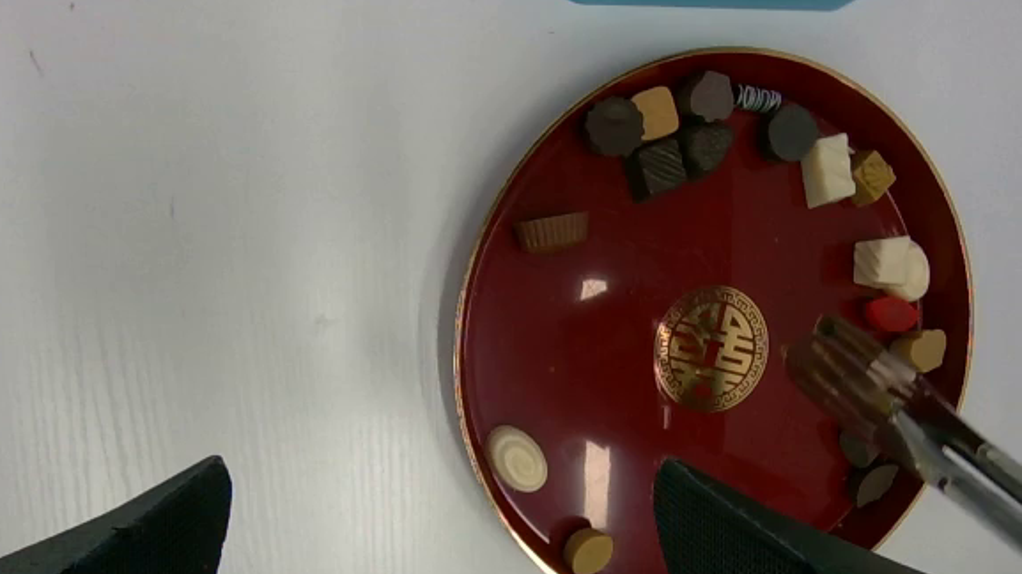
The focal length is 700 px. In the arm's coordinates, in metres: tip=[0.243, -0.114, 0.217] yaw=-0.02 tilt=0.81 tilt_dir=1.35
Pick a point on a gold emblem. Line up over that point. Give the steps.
Gold emblem: pixel (712, 339)
Spot straight below the gripper: (360, 391)
Gap right in the picture ≈ 0.192 m
Gap up in the picture ≈ 0.026 m
Picture right, in the arm's axes = (cos(yaw), sin(yaw)) = (cos(-0.02), sin(-0.02)) = (1.000, -0.020)
Picture up, in the arm's axes = (-sin(yaw), cos(yaw)) = (0.020, 1.000)
Move = gap right * picture right + gap up * picture up = 0.192 * (1.000, -0.020) + 0.026 * (0.020, 1.000) = (0.193, 0.022) m
Goal = tip + move = (0.243, -0.114) + (0.193, 0.022) = (0.436, -0.092) m
Length of the move = sqrt(0.193^2 + 0.022^2) = 0.194 m
Lined up before moving (within 0.02 m)? 0.194 >= 0.02, so no
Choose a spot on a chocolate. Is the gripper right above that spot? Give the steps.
Chocolate: pixel (615, 121)
Spot straight below the gripper: (360, 391)
Gap right in the picture ≈ 0.121 m
Gap up in the picture ≈ 0.131 m
Picture right, in the arm's axes = (cos(yaw), sin(yaw)) = (cos(-0.02), sin(-0.02)) = (1.000, -0.020)
Picture up, in the arm's axes = (-sin(yaw), cos(yaw)) = (0.020, 1.000)
Move = gap right * picture right + gap up * picture up = 0.121 * (1.000, -0.020) + 0.131 * (0.020, 1.000) = (0.124, 0.129) m
Goal = tip + move = (0.243, -0.114) + (0.124, 0.129) = (0.367, 0.015) m
Length of the move = sqrt(0.124^2 + 0.129^2) = 0.179 m
Lined up (within 0.02 m)? 0.179 >= 0.02, so no
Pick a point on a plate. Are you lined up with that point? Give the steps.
Plate: pixel (567, 356)
Spot straight below the gripper: (360, 391)
Gap right in the picture ≈ 0.107 m
Gap up in the picture ≈ 0.017 m
Picture right, in the arm's axes = (cos(yaw), sin(yaw)) = (cos(-0.02), sin(-0.02)) = (1.000, -0.020)
Picture up, in the arm's axes = (-sin(yaw), cos(yaw)) = (0.020, 1.000)
Move = gap right * picture right + gap up * picture up = 0.107 * (1.000, -0.020) + 0.017 * (0.020, 1.000) = (0.107, 0.015) m
Goal = tip + move = (0.243, -0.114) + (0.107, 0.015) = (0.350, -0.099) m
Length of the move = sqrt(0.107^2 + 0.015^2) = 0.108 m
Lined up (within 0.02 m)? 0.108 >= 0.02, so no
